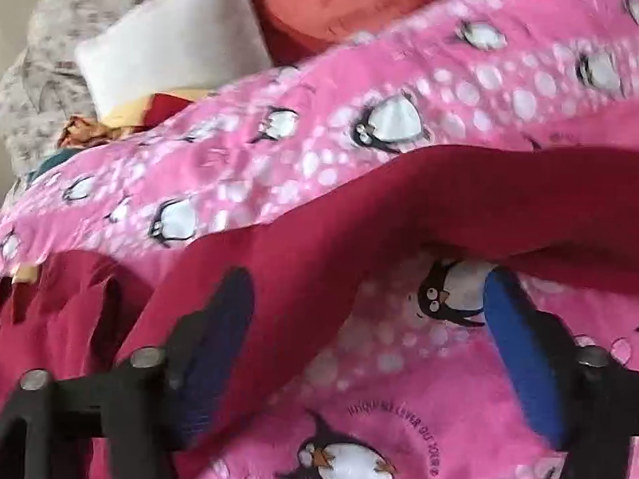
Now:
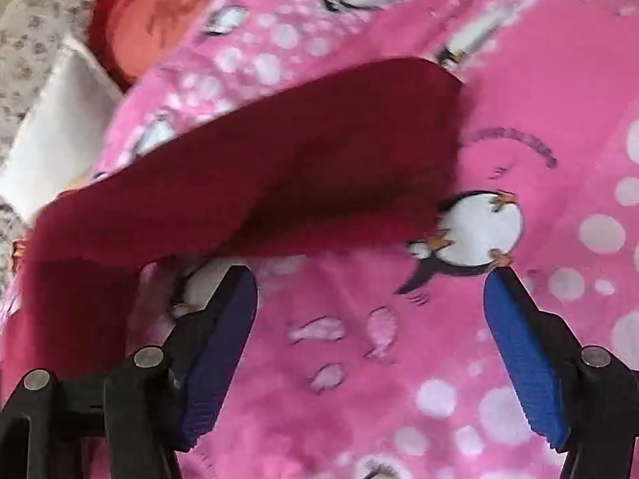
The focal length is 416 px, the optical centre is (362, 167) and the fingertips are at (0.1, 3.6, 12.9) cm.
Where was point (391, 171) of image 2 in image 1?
out of view
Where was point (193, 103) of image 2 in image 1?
[447, 99]
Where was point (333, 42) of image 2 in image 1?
[578, 109]
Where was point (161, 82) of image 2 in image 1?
[406, 60]
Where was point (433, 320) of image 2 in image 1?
out of view
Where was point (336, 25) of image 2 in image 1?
[584, 95]
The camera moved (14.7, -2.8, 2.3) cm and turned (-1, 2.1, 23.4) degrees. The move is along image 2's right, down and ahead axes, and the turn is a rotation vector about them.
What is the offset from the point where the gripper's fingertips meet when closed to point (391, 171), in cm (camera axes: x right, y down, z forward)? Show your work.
In image 1: out of view, so can't triangulate
Estimated depth ~ 17.1 cm
Right of the camera = (x - centre x) * depth / focal length = (391 - 362) * 17.1 / 416 = 1.2 cm
Down from the camera = (y - centre y) * depth / focal length = (171 - 167) * 17.1 / 416 = 0.2 cm
From the fingertips = (right, down, depth) - fingertips = (1.2, 0.2, 17.1) - (0.1, 3.6, 12.9) = (1.1, -3.4, 4.2) cm
Is that point where the fingertips would close? no
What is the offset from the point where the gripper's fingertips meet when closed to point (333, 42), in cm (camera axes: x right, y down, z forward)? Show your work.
In image 1: (578, 109)
Lens distortion: too large to triangulate
Estimated depth ~ 27.3 cm
Right of the camera ~ -1.9 cm
Down from the camera ~ -8.5 cm
From the fingertips = (right, down, depth) - fingertips = (-1.9, -8.5, 27.3) - (0.1, 3.6, 12.9) = (-2.0, -12.1, 14.4) cm
Is that point where the fingertips would close? no
